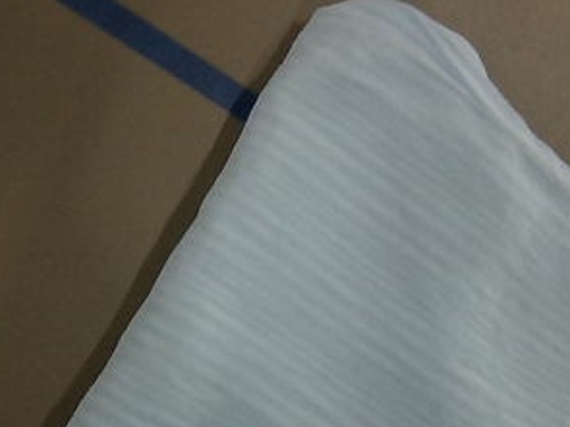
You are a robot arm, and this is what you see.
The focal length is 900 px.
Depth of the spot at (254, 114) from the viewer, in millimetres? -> I'd estimate 288 millimetres.
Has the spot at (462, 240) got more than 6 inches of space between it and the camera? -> yes
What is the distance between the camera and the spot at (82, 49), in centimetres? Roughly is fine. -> It's roughly 28 centimetres from the lens.
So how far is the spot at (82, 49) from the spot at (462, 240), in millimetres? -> Just about 141 millimetres.
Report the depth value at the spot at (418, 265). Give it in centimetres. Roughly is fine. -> Somewhere near 31 centimetres.
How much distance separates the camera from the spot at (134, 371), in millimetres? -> The spot at (134, 371) sits about 274 millimetres away.
